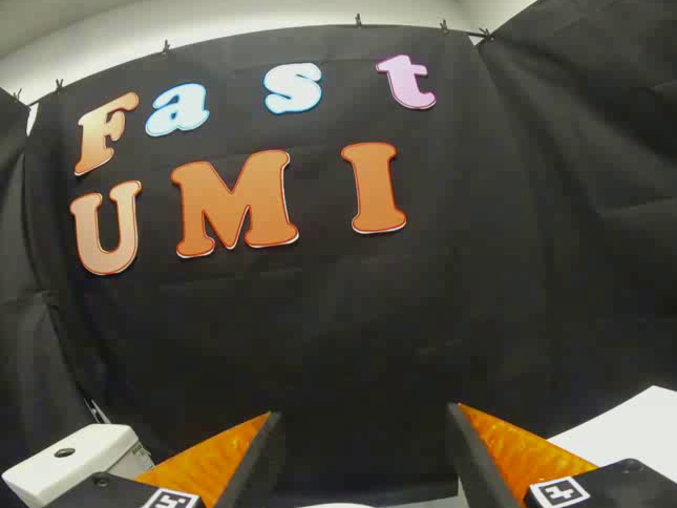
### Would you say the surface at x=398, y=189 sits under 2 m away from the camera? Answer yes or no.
Yes.

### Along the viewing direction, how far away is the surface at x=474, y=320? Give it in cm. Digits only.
97.9

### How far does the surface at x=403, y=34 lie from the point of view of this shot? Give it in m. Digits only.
1.156

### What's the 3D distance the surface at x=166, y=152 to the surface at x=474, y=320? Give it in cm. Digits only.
120.9

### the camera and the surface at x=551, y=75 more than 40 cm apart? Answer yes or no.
Yes.

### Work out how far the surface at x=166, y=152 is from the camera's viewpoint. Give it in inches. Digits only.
41.3

